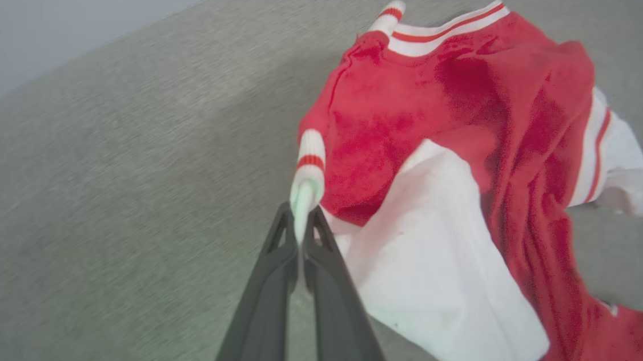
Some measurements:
[request] Estimate the real-world distance between the garment seen at [454, 108] and the spot at [221, 53]. Answer in inches. A rough figure will do. Answer in JSON.
[reply] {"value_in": 7}
[request] Estimate the real-world distance between the spot at [155, 291] and the spot at [196, 31]. Answer in inches. A rough figure will do. Answer in JSON.
[reply] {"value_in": 7}
[request] Estimate the real-world distance between the spot at [172, 169] and the spot at [244, 234]. Answer in inches. A rough figure will do. Answer in JSON.
[reply] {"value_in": 2}
[request] Estimate the real-world distance between the spot at [498, 36] and the spot at [148, 140]. Answer in inches. A rough figure will do. Answer in JSON.
[reply] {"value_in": 11}
[request] I'd like to know which is nearer the camera: the spot at [172, 169] or the garment seen at [454, 108]. Answer in JSON.
[reply] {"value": "spot at [172, 169]"}
[request] Which lies at a shorter distance from the camera: the spot at [148, 140] or the spot at [221, 53]? Answer in JSON.
[reply] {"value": "spot at [148, 140]"}
[request] Would you say the spot at [498, 36] sits under 20 inches away from the camera? Answer in JSON.
[reply] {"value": true}
